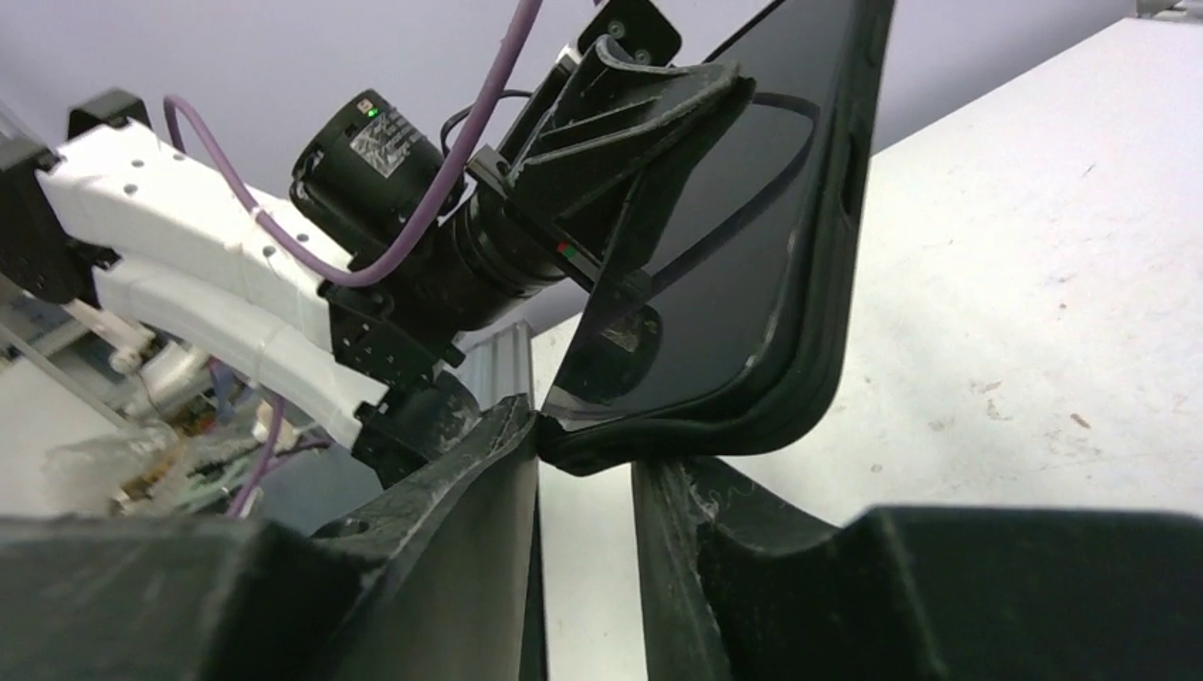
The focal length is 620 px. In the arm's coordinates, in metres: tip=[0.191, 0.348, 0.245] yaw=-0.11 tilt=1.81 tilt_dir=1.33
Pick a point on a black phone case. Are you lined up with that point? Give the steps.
Black phone case: at (779, 412)
Going straight down, the gripper lands at: (584, 414)
Error right in the picture ≈ 0.044 m
Error up in the picture ≈ -0.041 m
Picture right, in the arm's axes = (cos(yaw), sin(yaw)) = (cos(-0.11), sin(-0.11)) = (0.994, -0.110)
Picture up, in the arm's axes = (-sin(yaw), cos(yaw)) = (0.110, 0.994)
Move = error right × picture right + error up × picture up = 0.044 × (0.994, -0.110) + (-0.041) × (0.110, 0.994) = (0.039, -0.046) m
Target = tip + move = (0.191, 0.348) + (0.039, -0.046) = (0.230, 0.302) m
Length of the move = √(0.039² + (-0.046)²) = 0.060 m
Lined up (within 0.02 m)? 0.060 ≥ 0.02, so no
